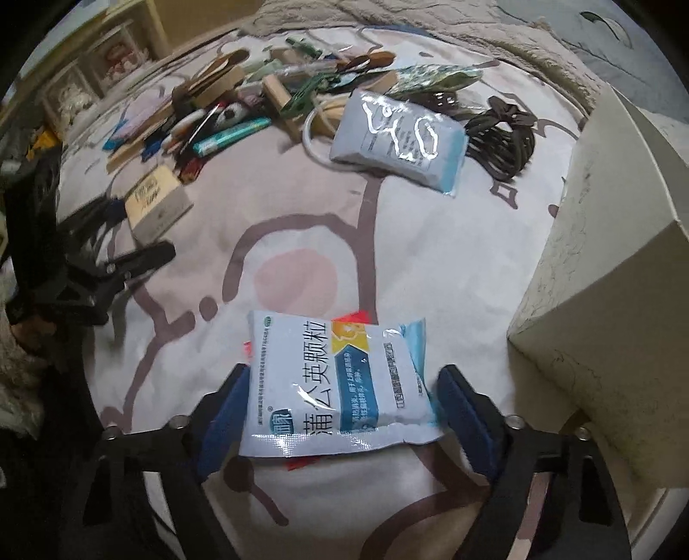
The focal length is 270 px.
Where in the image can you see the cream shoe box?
(603, 301)

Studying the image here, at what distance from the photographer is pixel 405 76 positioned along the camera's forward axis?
21.6 centimetres

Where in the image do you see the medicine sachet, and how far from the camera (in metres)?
(339, 383), 0.108 metres

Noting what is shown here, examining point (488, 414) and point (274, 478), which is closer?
point (488, 414)

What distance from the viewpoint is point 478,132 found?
0.17 meters

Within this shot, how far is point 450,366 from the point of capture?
0.11m

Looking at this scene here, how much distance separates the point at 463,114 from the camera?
175mm

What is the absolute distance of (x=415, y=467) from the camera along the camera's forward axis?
0.333 feet

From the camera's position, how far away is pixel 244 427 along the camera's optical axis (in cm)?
9.3

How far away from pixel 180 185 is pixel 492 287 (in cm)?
22.1

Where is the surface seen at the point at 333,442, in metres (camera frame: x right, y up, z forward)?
(-0.005, -0.061, 0.098)

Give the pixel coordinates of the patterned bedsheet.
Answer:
[430,241]

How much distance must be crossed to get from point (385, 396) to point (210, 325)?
0.10m

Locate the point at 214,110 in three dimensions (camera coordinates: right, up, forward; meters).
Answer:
(-0.135, 0.188, 0.199)

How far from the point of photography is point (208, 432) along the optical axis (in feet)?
0.21

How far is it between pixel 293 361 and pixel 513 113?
0.785 feet

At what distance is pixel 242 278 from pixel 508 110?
23.9cm

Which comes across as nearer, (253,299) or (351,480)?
(351,480)

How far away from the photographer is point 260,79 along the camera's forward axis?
0.738ft

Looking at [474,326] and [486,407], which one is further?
[474,326]
